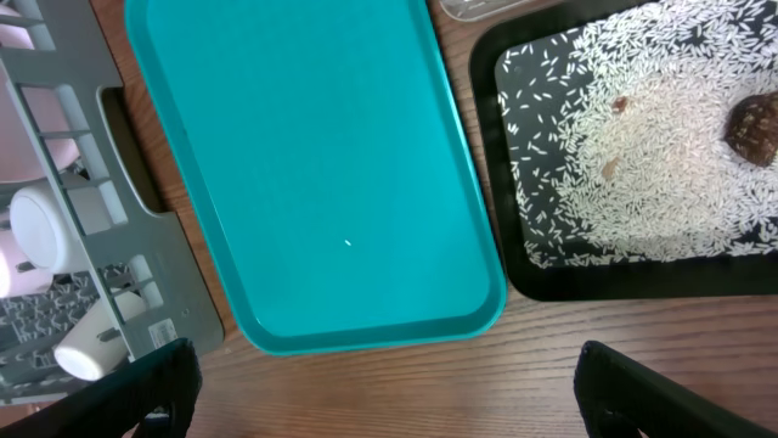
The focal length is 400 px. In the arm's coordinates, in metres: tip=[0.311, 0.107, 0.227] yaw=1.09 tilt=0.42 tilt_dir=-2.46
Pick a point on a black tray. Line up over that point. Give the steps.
Black tray: pixel (722, 275)
Spot straight below the gripper: (503, 191)
Gap right in the image ~ 0.143 m
Gap up in the image ~ -0.043 m
Image right, in the arm's axes = (cos(yaw), sin(yaw)) = (cos(1.09), sin(1.09)) = (0.462, 0.887)
Image up, in the arm's axes = (-sin(yaw), cos(yaw)) = (-0.887, 0.462)
Move = gap right * image right + gap up * image up = 0.143 * (0.462, 0.887) + (-0.043) * (-0.887, 0.462) = (0.104, 0.107) m
New position = tip + move = (0.311, 0.107) + (0.104, 0.107) = (0.415, 0.214) m
Length of the move = sqrt(0.104**2 + 0.107**2) = 0.149 m
Lined up already (within 0.02 m)? 0.149 >= 0.02, so no
